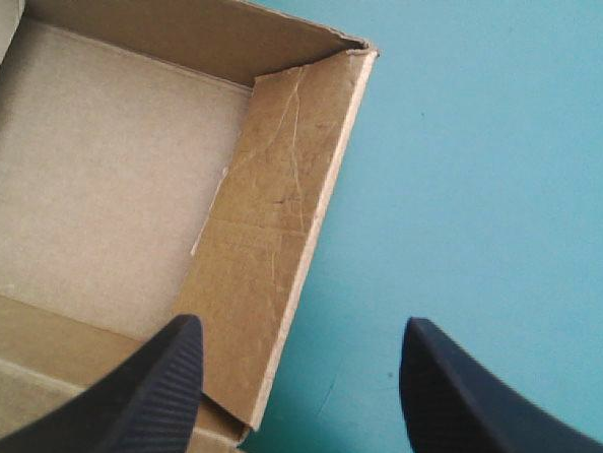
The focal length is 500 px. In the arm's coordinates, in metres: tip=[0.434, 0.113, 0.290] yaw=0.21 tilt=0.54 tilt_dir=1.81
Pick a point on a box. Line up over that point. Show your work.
Box: at (160, 139)
Spot straight below the gripper: (300, 327)
Offset right in the image: about -0.088 m
Offset up in the image: about 0.113 m
Image right, in the arm's axes = (cos(yaw), sin(yaw)) = (cos(0.21), sin(0.21)) = (0.978, 0.208)
Image up, in the arm's axes = (-sin(yaw), cos(yaw)) = (-0.208, 0.978)
Move = offset right * image right + offset up * image up = -0.088 * (0.978, 0.208) + 0.113 * (-0.208, 0.978) = (-0.110, 0.092) m
Goal = tip + move = (0.434, 0.113) + (-0.110, 0.092) = (0.324, 0.205) m
Length of the move = sqrt((-0.110)^2 + 0.092^2) = 0.143 m
Lined up before the move (within 0.02 m)? 0.143 >= 0.02, so no
